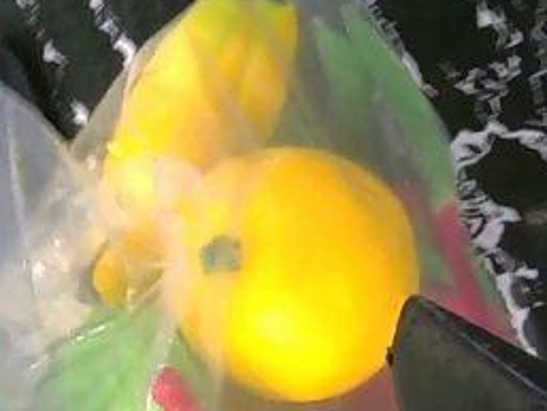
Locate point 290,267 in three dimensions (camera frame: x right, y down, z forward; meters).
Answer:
(0.004, 0.017, 0.232)

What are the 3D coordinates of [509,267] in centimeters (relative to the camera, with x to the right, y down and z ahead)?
(9.8, 2.6, 36.7)

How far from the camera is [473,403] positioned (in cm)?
11.4

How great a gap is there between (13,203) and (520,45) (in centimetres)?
22.9

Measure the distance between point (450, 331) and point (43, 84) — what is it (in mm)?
320

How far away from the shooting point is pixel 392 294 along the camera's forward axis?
0.798 feet

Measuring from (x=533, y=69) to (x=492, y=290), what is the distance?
94 mm

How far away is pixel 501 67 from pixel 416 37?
36 millimetres

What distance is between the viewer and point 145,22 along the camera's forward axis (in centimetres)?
38.2

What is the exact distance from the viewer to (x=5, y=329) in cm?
18.3

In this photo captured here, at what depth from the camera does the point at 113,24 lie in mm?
387

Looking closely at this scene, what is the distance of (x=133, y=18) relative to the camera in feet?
1.257

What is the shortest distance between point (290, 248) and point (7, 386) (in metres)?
0.087

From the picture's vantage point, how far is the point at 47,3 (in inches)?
15.46

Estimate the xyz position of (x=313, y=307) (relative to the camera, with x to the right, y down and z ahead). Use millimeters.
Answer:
(10, 28, 232)

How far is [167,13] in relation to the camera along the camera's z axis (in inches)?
14.92

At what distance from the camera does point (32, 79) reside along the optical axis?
1.326 ft

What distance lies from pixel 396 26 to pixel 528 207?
3.62 inches
